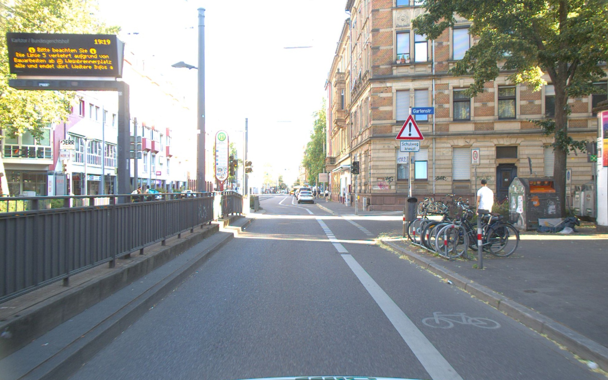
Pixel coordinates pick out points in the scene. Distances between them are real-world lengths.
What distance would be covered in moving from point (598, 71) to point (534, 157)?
47.2 feet

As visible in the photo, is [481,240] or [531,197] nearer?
[481,240]

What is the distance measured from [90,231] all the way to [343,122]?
4581 centimetres

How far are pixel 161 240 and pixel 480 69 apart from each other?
47.1 feet

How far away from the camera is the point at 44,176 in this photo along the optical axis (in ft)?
152

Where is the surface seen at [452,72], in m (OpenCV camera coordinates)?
(5.94, -4.52, 21.11)

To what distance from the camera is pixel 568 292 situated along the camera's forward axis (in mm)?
7081

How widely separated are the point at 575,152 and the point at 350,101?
1163 inches

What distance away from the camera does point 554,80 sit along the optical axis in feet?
66.0

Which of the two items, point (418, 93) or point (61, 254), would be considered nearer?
point (61, 254)

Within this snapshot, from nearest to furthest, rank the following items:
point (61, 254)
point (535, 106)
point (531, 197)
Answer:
point (61, 254) → point (531, 197) → point (535, 106)

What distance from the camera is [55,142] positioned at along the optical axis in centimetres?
4193

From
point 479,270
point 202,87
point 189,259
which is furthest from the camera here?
point 202,87

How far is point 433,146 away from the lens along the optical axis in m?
33.4

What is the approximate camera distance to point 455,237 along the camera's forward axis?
1127 centimetres

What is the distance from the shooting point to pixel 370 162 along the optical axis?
35018mm

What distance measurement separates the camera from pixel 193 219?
12.7m

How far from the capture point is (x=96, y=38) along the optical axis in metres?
7.79

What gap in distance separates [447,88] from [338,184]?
27.3 meters

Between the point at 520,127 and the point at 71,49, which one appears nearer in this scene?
the point at 71,49

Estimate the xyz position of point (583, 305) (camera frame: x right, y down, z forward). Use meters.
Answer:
(3.38, 1.40, 6.30)

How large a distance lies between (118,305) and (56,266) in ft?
3.14

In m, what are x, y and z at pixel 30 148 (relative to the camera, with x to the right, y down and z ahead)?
(-21.58, -2.80, 39.63)
